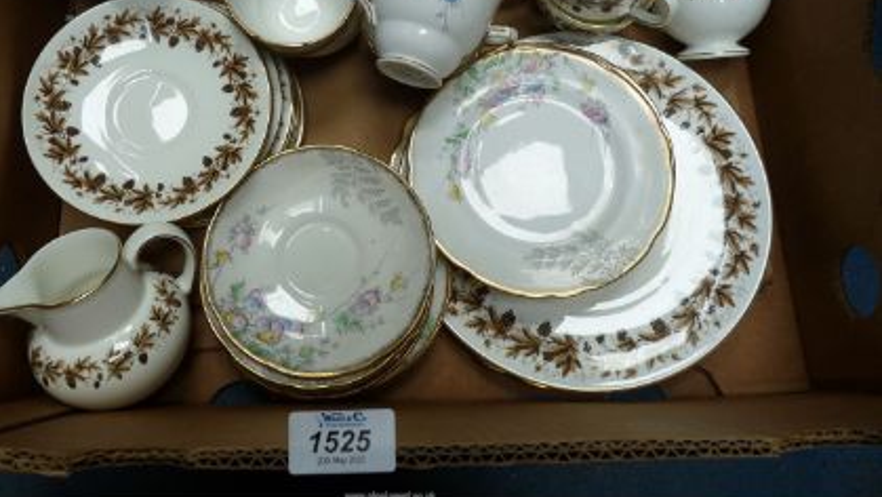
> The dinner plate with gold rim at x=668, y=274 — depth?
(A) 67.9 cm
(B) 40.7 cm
(A) 67.9 cm
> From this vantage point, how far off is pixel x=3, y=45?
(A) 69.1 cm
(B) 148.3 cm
(A) 69.1 cm
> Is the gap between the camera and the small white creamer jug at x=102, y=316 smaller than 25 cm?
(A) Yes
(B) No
(B) No
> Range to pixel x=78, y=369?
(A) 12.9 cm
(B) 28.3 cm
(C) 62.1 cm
(C) 62.1 cm
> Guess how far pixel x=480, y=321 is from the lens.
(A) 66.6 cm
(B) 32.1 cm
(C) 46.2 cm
(A) 66.6 cm
